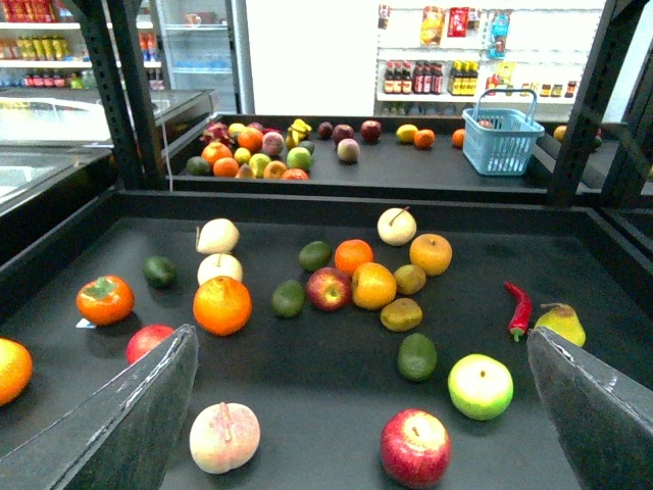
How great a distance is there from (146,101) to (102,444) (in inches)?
43.75

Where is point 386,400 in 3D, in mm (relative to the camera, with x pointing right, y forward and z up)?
(85, 583, -217)

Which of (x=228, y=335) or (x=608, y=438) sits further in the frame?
(x=228, y=335)

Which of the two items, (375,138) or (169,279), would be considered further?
(375,138)

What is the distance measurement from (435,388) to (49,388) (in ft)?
1.893

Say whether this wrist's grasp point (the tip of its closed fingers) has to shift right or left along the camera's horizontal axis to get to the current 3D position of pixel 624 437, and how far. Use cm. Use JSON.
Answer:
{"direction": "right", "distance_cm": 4.5}

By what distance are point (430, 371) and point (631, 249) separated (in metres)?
0.543

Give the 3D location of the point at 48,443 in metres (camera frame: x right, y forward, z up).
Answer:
(-0.044, 0.064, -0.031)

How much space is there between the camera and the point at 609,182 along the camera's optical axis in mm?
1022

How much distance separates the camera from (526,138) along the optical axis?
4.262ft

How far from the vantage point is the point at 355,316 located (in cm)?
74.0

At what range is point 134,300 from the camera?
2.418ft

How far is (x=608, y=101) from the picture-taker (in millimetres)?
884

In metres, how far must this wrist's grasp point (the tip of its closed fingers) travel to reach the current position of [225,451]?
0.436

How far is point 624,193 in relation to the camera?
99.7cm

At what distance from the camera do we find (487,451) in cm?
51.4

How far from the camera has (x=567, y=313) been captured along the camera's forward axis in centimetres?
64.0

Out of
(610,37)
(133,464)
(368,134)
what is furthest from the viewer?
(368,134)

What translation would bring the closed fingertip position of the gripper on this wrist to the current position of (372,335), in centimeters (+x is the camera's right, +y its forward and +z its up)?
(7.1, 59.8, -12.4)

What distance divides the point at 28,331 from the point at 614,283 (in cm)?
112.6

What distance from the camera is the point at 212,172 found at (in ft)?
4.439

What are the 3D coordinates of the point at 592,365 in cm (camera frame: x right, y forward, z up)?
(5.5, 8.3, -2.4)

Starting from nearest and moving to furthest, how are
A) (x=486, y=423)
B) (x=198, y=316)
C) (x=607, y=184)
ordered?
(x=486, y=423) < (x=198, y=316) < (x=607, y=184)

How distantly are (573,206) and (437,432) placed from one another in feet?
2.551

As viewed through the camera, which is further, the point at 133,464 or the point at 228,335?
the point at 228,335

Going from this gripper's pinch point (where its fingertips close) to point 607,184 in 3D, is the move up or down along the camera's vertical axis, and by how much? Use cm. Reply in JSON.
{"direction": "up", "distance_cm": 19.1}

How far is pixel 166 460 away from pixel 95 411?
0.069 feet
